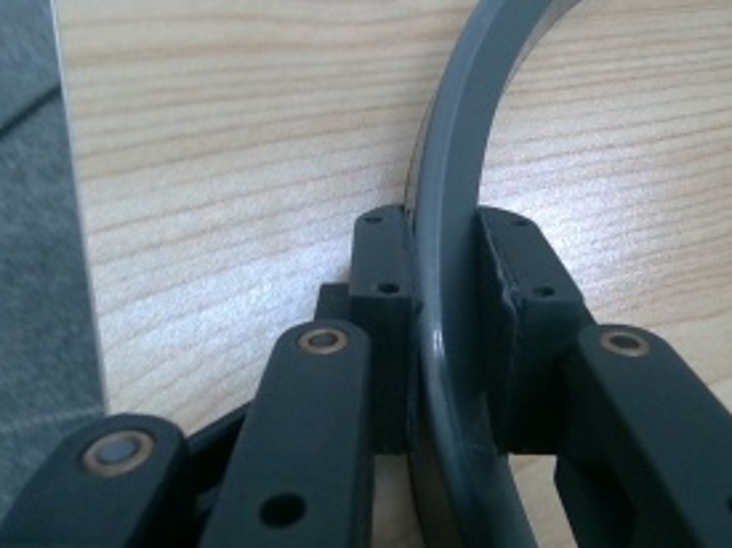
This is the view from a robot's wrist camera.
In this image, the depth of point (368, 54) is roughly 0.129 metres.
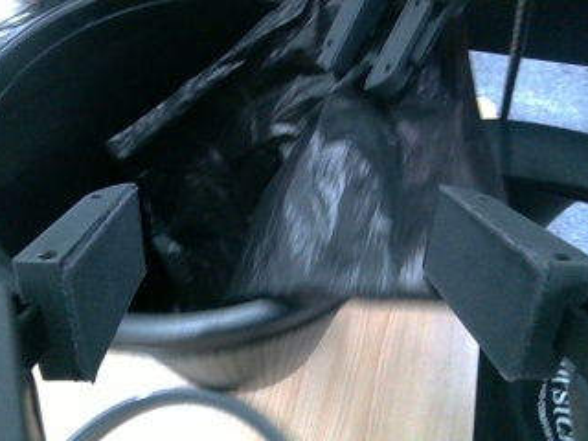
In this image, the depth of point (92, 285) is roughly 0.079 metres.
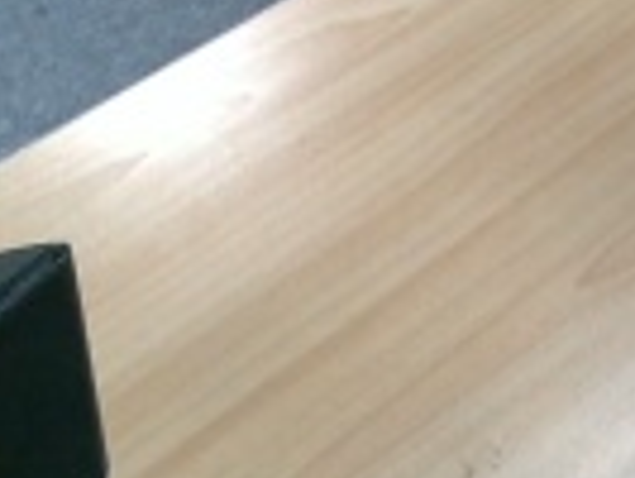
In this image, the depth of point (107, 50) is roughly 1.508 metres.
